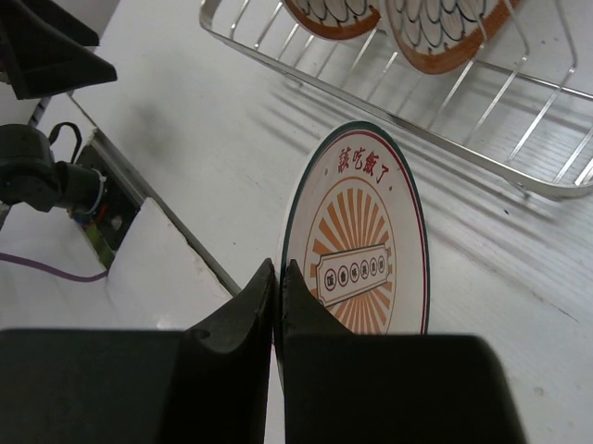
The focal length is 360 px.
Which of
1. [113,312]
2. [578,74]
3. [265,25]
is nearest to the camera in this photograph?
[578,74]

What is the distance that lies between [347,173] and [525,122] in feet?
0.523

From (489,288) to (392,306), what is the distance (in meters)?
0.078

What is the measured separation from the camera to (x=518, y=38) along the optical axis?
26.3 centimetres

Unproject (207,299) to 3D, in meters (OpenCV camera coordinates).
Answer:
(-0.094, 0.075, 0.378)

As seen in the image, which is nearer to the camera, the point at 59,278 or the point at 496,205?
the point at 496,205

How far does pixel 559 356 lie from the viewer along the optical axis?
0.221 meters

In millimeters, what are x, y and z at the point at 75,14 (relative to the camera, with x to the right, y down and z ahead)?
(-405, -391, 657)

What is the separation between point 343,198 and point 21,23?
0.296m

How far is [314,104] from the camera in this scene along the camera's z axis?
13.80 inches

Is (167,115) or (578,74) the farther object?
(167,115)

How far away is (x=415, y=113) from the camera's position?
0.969ft

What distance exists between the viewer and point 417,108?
29.5 centimetres

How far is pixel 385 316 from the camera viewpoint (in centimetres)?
21.5

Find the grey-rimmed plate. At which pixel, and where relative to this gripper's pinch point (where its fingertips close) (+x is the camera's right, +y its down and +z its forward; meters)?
[363,231], offset (0.043, -0.014, 0.049)

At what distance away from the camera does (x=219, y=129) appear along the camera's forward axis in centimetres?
41.7

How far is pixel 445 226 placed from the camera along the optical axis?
0.883 ft

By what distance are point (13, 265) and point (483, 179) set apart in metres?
0.766
